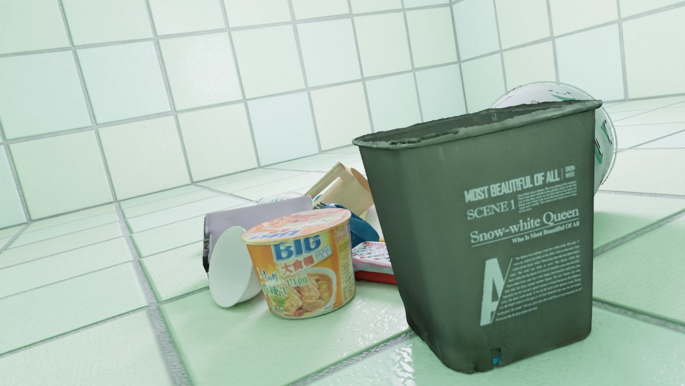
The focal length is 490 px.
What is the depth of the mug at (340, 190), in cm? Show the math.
Opposite edges: (324, 175), (365, 216)
Actual span ~ 11.3 cm
Apparent span = sqrt((365 - 324)**2 + (216 - 175)**2) = 58 px
Distance from the camera = focal length * actual span / apparent span = 490 * 11.3 / 58 = 95.5 cm
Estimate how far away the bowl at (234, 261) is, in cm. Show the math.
Opposite edges: (225, 230), (244, 301)
Actual span ~ 11.1 cm
Apparent span = sqrt((244 - 225)**2 + (301 - 230)**2) = 73 px
Distance from the camera = focal length * actual span / apparent span = 490 * 11.1 / 73 = 74.5 cm
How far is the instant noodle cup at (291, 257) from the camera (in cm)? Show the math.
Opposite edges: (242, 240), (350, 240)
Actual span ~ 14.6 cm
Apparent span = 350 - 242 = 108 px
Distance from the camera = focal length * actual span / apparent span = 490 * 14.6 / 108 = 66.2 cm
